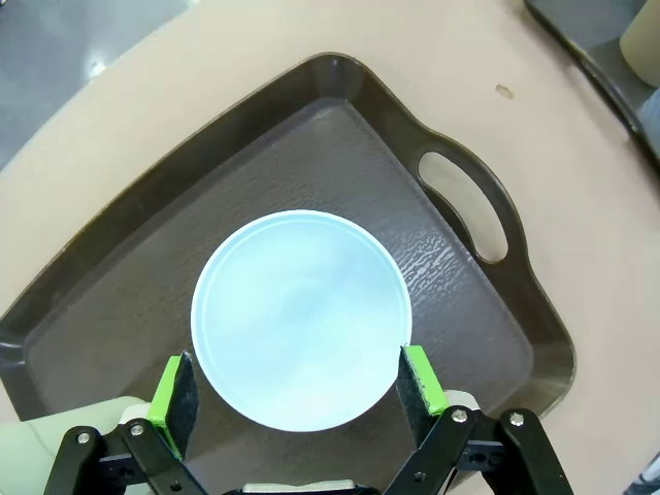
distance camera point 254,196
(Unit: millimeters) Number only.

251

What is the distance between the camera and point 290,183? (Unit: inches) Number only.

9.9

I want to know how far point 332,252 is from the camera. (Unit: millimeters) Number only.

188

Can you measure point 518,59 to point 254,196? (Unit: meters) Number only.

0.247

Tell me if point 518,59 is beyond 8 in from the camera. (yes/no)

yes

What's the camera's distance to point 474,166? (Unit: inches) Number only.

8.3

